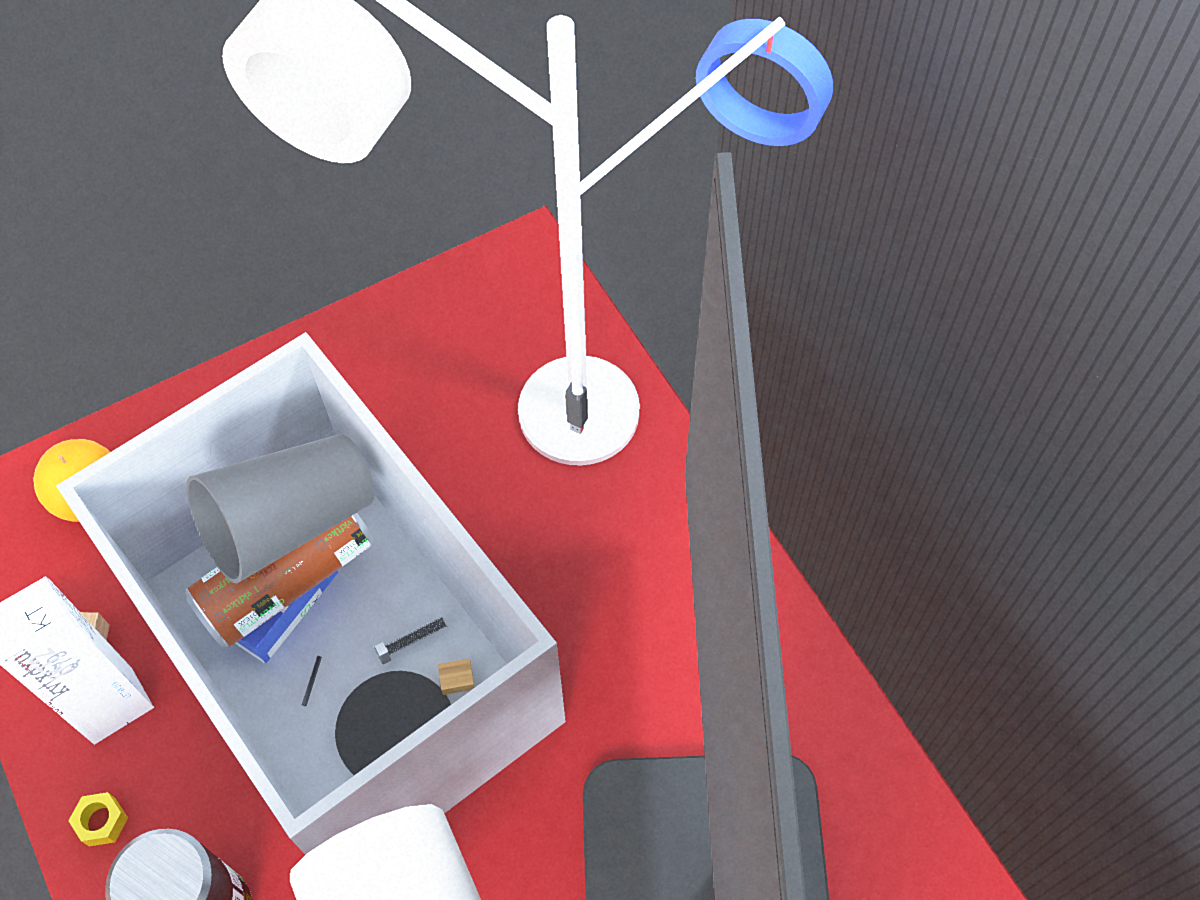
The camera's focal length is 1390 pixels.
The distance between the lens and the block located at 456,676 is 1036 mm.
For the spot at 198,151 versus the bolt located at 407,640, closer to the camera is the bolt located at 407,640.
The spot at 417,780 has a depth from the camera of 910 mm.
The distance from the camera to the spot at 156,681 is 1056 mm.
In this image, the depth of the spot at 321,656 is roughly 1061 mm.
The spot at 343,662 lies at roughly 1059 mm from the camera.
